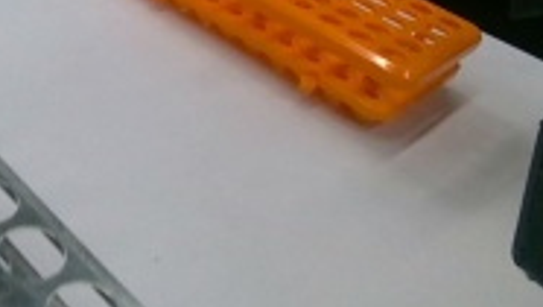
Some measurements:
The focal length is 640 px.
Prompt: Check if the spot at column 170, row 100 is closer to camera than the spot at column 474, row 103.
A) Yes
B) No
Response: A

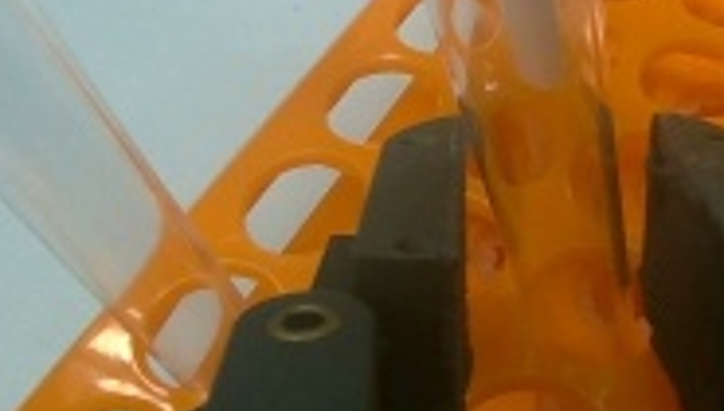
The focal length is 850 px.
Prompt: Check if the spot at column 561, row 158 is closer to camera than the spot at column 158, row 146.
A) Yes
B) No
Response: A

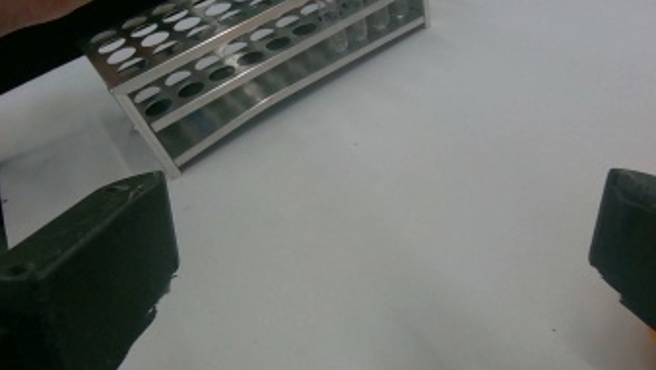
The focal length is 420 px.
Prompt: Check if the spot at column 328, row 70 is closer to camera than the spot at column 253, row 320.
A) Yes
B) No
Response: B

